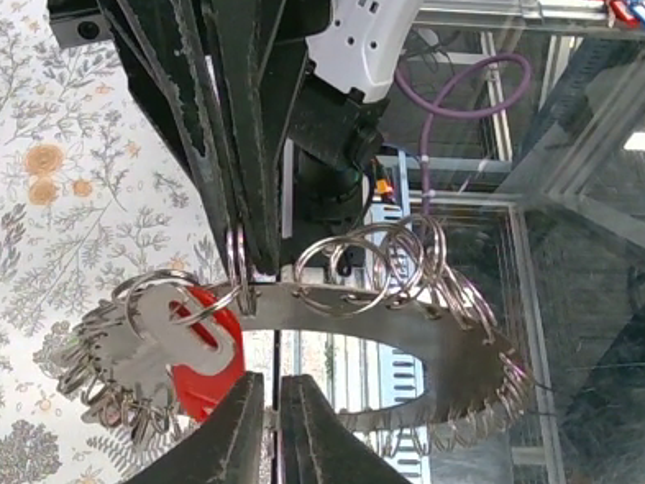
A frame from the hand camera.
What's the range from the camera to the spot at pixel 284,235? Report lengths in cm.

It's about 63.3 cm away.

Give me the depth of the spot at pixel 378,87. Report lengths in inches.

It's 20.7 in away.

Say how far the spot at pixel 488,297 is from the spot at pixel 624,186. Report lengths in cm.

Around 21.8 cm.

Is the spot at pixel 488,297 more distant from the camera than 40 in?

no

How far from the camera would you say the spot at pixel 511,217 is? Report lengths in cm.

Estimated at 67.7 cm.

